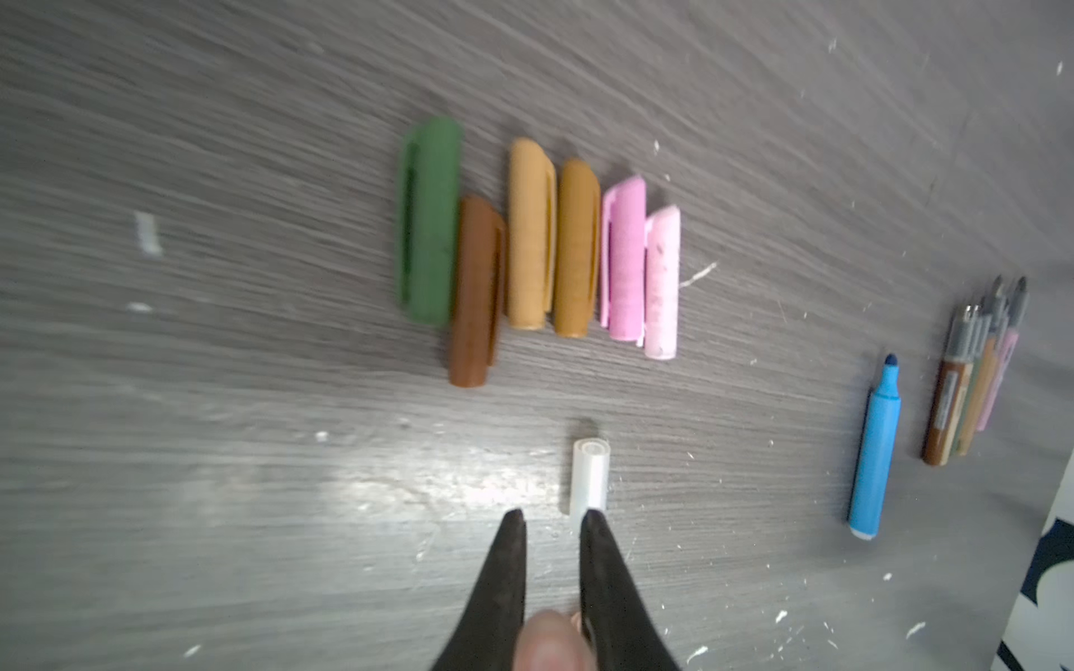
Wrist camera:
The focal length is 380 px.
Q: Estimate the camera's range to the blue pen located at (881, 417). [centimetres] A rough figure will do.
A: Roughly 24 cm.
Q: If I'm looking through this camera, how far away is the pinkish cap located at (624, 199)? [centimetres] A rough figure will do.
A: Roughly 14 cm.
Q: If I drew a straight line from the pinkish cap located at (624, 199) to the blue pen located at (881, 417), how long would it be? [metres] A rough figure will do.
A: Roughly 0.24 m.
